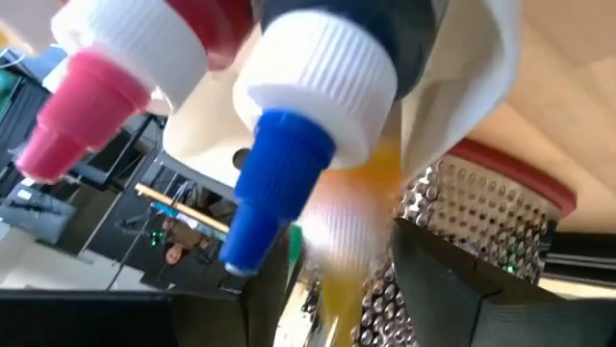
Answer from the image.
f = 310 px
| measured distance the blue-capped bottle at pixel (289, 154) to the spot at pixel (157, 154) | 2.96 m |
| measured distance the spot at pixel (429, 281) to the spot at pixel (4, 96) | 5.27 m |
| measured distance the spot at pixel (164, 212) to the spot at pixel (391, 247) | 3.15 m |
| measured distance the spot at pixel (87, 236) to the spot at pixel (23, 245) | 0.79 m |
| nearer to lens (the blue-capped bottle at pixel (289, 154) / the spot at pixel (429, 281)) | the blue-capped bottle at pixel (289, 154) |
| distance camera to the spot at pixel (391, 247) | 0.10 m |
